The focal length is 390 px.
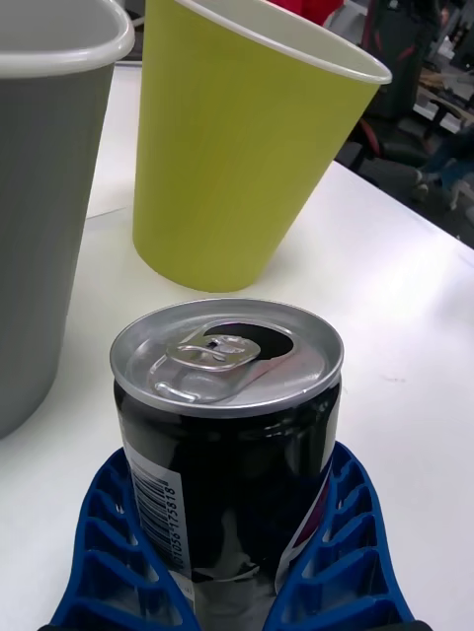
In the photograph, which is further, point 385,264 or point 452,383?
point 385,264

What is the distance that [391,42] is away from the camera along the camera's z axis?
81.61 inches

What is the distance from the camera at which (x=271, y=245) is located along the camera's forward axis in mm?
386

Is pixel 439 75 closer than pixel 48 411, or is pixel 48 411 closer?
pixel 48 411

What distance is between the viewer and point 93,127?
14.4 cm

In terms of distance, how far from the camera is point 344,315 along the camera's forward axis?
17.70 inches

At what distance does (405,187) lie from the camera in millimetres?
3182

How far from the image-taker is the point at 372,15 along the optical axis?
2.004m

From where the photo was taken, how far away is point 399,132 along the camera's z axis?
7.994ft

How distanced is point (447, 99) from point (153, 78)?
2962 millimetres

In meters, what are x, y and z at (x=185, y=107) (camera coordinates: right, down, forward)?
(-0.036, -0.149, 0.273)

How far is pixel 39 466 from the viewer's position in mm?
242

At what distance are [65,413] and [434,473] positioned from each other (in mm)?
306

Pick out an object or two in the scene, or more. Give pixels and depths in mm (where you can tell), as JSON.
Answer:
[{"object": "green bin", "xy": [238, 148], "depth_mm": 283}, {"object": "can", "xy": [227, 435]}, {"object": "gray bin", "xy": [40, 198], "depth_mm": 137}]

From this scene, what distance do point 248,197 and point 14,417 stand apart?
0.761ft

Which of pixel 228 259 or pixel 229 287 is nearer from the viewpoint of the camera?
pixel 228 259

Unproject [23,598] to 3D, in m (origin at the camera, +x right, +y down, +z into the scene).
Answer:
(-0.109, 0.145, 0.197)

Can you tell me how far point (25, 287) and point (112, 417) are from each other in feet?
0.465
